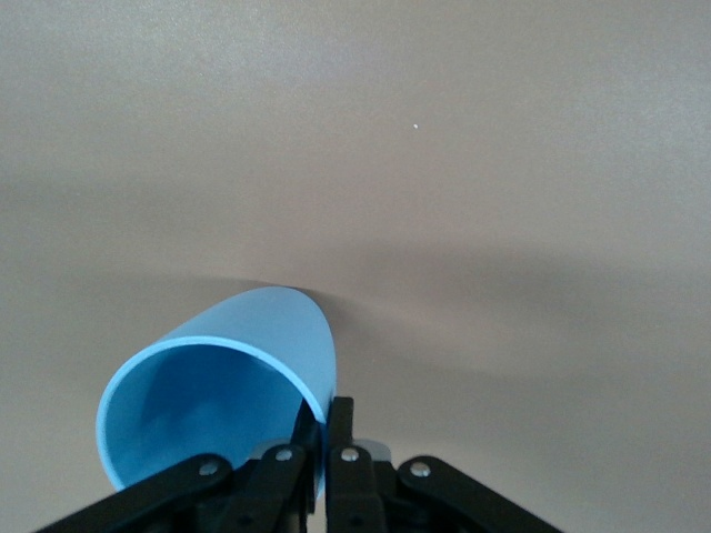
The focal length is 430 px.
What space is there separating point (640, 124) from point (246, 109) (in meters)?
0.194

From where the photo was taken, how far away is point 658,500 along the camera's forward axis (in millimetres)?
266

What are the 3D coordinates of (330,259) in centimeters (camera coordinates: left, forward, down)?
(1.5, 23.2, -0.5)

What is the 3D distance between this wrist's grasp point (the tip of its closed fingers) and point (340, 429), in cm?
3.2

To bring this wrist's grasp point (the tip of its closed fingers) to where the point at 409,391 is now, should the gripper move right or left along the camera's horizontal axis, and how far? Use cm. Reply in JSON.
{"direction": "right", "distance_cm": 4.1}

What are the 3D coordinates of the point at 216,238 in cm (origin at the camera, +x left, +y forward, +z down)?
(7.7, 23.1, -1.6)

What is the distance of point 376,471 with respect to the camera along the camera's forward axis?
116 millimetres

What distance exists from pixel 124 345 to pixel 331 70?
0.633 ft

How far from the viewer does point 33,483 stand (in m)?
0.281

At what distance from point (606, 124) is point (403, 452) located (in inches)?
8.39

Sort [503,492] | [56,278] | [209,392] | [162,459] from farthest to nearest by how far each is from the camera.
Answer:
1. [503,492]
2. [56,278]
3. [209,392]
4. [162,459]

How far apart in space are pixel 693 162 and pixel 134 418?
27.5 cm

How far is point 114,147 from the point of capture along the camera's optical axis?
220mm

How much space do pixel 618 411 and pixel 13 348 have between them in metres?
0.360

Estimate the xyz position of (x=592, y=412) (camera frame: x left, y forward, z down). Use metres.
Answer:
(-0.138, 0.251, 0.085)

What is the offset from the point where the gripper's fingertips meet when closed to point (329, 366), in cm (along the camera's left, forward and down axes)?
(0.1, 1.3, -1.9)

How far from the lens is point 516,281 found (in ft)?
0.760

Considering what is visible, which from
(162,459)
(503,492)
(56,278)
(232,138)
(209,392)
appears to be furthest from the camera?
(503,492)

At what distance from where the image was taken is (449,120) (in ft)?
0.693

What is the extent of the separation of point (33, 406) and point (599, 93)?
0.365 meters

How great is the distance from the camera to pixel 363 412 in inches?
10.11

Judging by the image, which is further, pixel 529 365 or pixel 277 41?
pixel 529 365

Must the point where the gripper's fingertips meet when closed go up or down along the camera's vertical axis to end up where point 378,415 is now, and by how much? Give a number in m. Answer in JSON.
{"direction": "down", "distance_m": 0.029}

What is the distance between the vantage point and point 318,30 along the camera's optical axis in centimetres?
20.3

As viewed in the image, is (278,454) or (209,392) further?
(209,392)

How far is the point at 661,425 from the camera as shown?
0.827 ft
